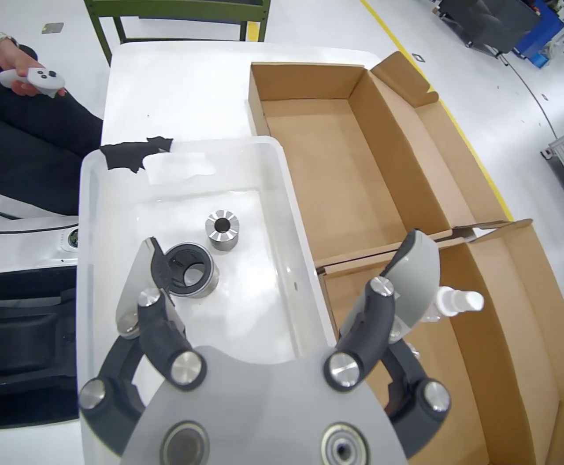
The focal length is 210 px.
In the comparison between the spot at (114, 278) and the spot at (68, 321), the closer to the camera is the spot at (114, 278).
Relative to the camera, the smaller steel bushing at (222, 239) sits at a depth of 233 mm.
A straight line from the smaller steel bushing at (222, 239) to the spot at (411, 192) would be 288 mm long.
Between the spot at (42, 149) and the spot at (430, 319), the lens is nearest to the spot at (430, 319).
